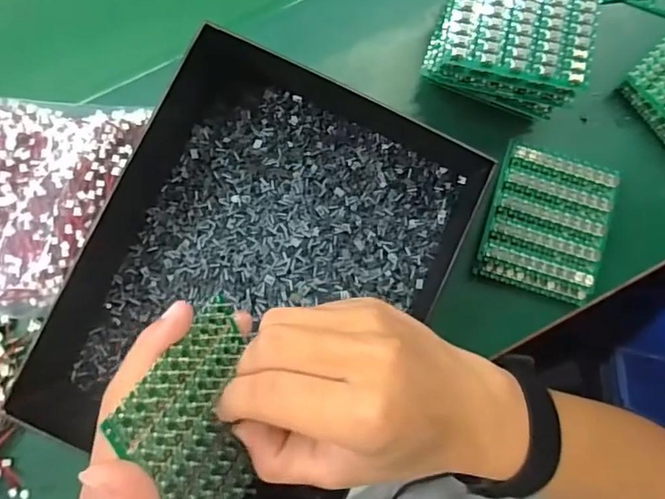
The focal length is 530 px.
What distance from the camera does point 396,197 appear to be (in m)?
0.34

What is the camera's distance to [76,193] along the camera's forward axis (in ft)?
1.11

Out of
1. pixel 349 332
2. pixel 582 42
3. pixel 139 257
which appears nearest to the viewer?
pixel 349 332

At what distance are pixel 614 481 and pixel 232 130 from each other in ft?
1.04

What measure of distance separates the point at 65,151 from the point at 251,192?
0.382 feet

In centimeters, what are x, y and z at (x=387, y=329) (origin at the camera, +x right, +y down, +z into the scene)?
(2.4, 3.3, 22.6)

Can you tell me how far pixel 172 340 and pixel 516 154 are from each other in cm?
25.5

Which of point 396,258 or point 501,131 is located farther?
point 501,131

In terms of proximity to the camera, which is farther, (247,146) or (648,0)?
(648,0)

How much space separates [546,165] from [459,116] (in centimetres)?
7.5

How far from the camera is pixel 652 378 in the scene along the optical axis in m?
0.66

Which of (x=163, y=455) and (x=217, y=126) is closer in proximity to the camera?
(x=163, y=455)

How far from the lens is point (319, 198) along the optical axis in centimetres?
33.3

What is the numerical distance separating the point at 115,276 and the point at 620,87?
0.37m

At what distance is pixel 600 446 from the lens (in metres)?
0.32

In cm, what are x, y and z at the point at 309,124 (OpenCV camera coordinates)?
(-1.4, -8.1, 34.0)

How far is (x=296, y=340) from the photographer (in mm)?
218

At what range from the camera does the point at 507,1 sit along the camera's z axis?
11.85 inches

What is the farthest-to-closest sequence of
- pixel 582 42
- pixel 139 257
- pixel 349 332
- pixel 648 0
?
pixel 648 0 > pixel 139 257 > pixel 582 42 > pixel 349 332

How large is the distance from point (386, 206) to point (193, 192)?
0.12 m

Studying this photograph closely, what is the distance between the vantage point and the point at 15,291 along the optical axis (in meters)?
0.35

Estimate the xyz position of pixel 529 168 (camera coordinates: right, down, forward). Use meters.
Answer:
(0.138, -0.057, 0.358)

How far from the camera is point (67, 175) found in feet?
1.10
